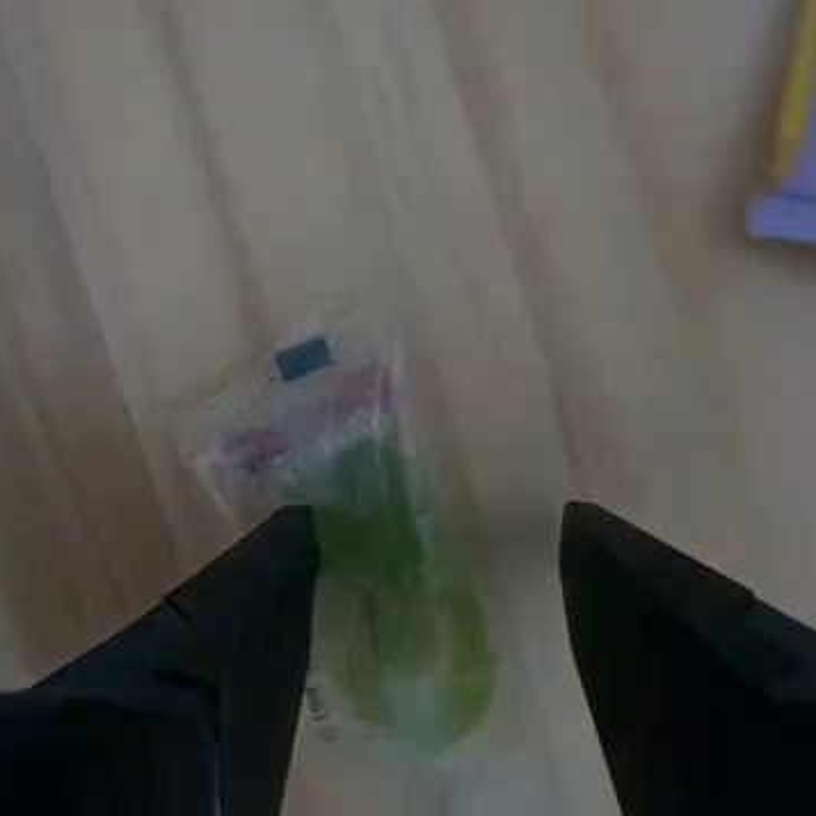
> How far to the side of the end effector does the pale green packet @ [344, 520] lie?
Left by 0.012 m.
